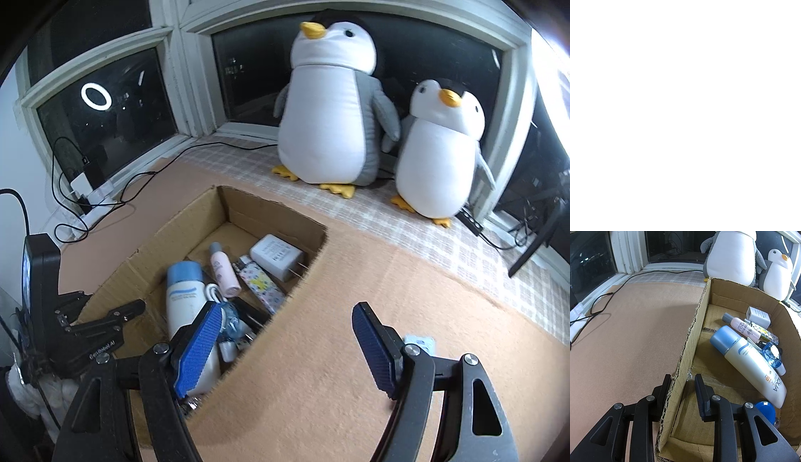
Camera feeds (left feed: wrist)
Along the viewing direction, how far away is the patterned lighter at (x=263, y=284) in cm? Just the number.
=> 22.2
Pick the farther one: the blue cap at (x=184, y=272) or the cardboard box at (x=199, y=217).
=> cardboard box
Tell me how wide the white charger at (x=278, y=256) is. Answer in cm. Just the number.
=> 3.8
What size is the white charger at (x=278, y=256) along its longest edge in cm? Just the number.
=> 5.6
